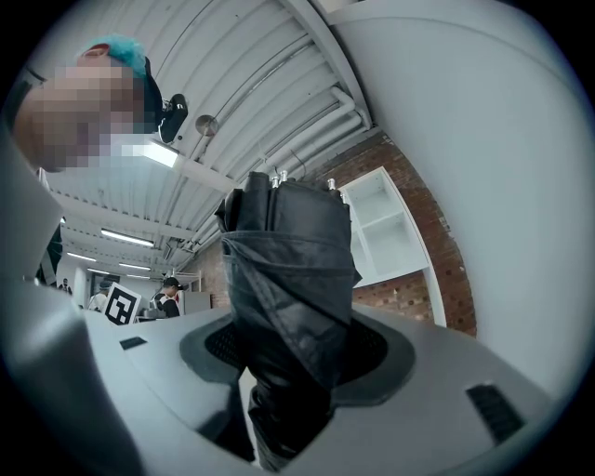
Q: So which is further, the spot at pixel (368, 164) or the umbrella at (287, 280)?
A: spot at pixel (368, 164)
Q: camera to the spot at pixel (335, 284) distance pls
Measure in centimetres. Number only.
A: 7.7
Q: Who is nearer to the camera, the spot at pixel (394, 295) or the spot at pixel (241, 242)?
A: spot at pixel (241, 242)
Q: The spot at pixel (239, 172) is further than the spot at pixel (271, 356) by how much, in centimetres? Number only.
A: 173.1
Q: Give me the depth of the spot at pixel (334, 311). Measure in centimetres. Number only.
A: 7.3
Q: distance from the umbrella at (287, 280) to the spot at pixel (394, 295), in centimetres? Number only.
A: 110.8
